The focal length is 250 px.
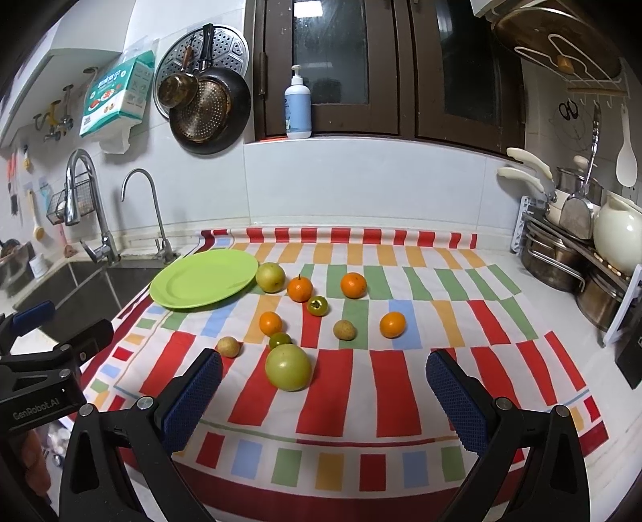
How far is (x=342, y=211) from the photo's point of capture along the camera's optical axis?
1.878 ft

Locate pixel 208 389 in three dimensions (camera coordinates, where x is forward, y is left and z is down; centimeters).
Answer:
(8.6, 4.8, 4.6)

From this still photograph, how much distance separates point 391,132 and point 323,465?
0.65m

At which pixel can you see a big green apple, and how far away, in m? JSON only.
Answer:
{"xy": [288, 366], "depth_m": 0.231}

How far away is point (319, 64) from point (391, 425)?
0.73 metres

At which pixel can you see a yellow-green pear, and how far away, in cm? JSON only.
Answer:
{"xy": [270, 277], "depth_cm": 38.6}

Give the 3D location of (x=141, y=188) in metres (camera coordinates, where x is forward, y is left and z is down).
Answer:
(0.563, 0.554, -0.265)

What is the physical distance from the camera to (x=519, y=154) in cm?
38.2

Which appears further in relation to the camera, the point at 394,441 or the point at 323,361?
the point at 323,361

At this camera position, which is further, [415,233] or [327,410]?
[415,233]

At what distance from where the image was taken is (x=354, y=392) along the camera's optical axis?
9.46 inches

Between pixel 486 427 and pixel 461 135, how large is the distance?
68.1cm

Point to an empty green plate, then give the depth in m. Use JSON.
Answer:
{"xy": [204, 278], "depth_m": 0.443}

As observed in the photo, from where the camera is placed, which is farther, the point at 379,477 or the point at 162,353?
the point at 162,353

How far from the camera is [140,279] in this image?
497 mm

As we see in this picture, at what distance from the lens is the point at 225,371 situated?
0.863 ft

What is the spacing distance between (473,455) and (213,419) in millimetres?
261

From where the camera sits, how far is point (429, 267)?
18.73 inches

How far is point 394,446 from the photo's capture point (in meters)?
0.18

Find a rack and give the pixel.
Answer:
(607, 269)

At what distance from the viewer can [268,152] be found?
1.678 ft
